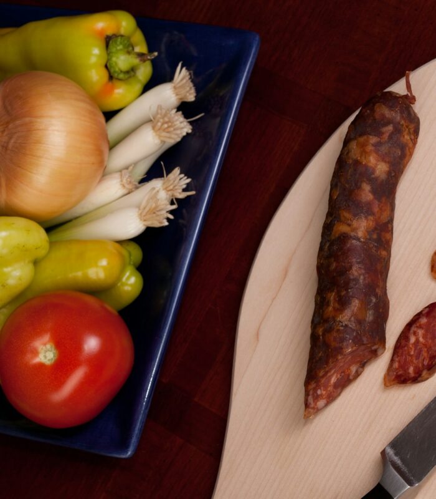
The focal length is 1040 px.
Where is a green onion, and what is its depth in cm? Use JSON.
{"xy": [151, 105], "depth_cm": 62.9}
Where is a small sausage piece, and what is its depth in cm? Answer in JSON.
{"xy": [357, 247], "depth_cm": 57.0}
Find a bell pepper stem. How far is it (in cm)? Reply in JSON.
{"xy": [124, 57], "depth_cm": 61.4}
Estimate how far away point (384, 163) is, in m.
0.58
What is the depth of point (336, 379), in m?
0.58
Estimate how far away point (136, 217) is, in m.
0.61
